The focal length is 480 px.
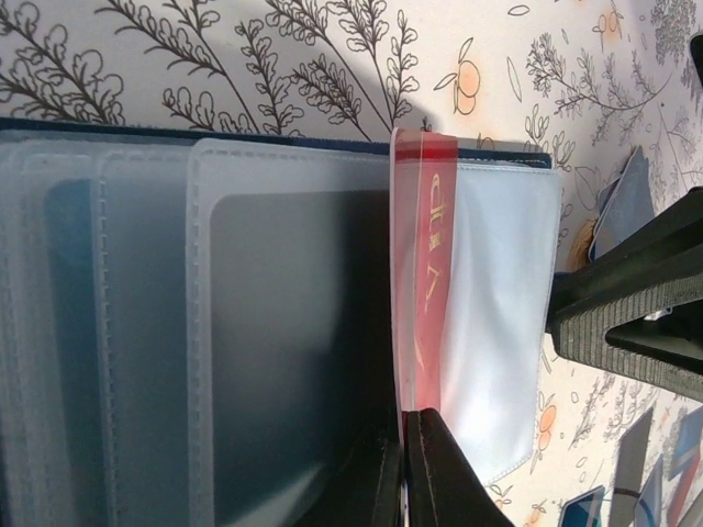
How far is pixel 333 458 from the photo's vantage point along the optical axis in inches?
4.25

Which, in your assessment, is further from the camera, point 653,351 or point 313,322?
point 653,351

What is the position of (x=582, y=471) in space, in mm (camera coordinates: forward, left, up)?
(228, -116, -105)

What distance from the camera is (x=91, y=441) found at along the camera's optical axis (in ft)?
0.245

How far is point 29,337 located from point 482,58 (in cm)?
11.6

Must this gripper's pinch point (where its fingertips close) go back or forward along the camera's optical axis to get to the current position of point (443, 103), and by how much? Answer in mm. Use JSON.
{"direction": "forward", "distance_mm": 22}

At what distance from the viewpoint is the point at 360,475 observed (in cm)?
6.6

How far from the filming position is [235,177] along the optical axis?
0.081m

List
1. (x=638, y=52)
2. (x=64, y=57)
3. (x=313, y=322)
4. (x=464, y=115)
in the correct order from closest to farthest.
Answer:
1. (x=64, y=57)
2. (x=313, y=322)
3. (x=464, y=115)
4. (x=638, y=52)

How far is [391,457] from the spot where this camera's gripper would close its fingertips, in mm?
22

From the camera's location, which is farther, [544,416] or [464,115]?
[544,416]

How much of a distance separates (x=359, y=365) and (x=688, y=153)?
24.9cm

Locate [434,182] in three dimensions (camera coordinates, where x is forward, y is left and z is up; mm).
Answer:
(99, -18, 17)

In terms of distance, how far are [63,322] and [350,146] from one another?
6.1 cm

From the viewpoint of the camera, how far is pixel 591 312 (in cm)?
14.2

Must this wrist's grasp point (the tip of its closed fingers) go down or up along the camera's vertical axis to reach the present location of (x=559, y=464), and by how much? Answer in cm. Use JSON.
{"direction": "down", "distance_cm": 5.7}

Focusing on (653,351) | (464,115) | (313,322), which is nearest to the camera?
(313,322)

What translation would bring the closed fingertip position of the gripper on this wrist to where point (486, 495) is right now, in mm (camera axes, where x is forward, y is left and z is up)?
(-35, -6, 4)

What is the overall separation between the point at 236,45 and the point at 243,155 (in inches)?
0.75

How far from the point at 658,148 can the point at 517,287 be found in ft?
0.476

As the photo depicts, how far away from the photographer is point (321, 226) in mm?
94

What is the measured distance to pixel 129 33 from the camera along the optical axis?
0.238 ft

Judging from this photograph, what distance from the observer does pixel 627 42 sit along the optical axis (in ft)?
0.580

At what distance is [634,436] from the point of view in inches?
10.83

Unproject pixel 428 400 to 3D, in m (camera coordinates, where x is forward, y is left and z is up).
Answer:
(0.106, -0.018, -0.031)

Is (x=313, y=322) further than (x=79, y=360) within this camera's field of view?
Yes
